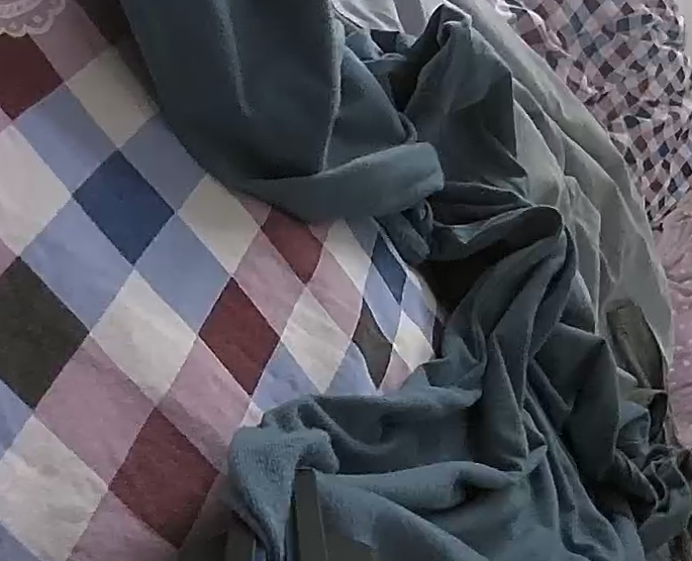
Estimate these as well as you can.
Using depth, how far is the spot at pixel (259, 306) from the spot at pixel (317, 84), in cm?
Around 7.2 cm.
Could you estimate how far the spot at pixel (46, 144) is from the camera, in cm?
It's 14.3 cm away.
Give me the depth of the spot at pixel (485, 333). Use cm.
Close to 28.0 cm.
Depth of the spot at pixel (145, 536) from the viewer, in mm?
131 mm from the camera.
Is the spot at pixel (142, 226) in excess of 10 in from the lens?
No
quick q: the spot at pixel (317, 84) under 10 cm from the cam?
No
